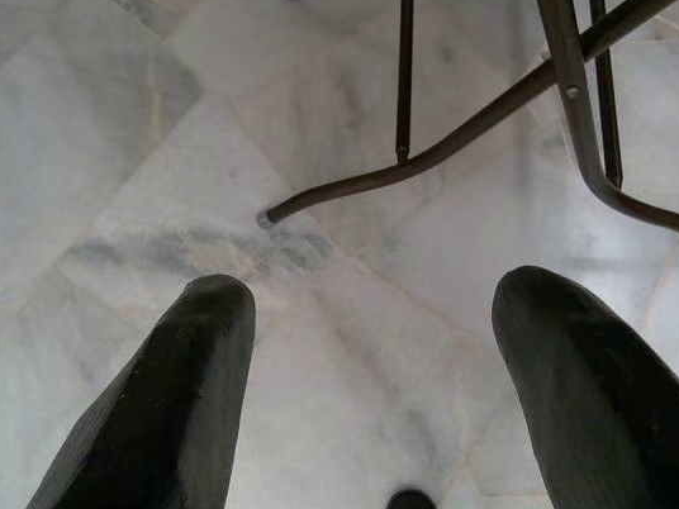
<question>Calculate the distance from the surface at [650, 69] to the floor at [88, 128].</question>
<answer>They're about 34.2 in apart.</answer>
<question>Can you tell me which is farther away, the surface at [639, 151] or the surface at [338, 8]?</question>
<answer>I think the surface at [338, 8].</answer>
<question>If you stretched a string from the surface at [413, 271] straight to the surface at [583, 332], how long would it be?</question>
<answer>Roughly 24.7 in in a straight line.</answer>
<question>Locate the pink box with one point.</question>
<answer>I don't see any pink box in this image.</answer>
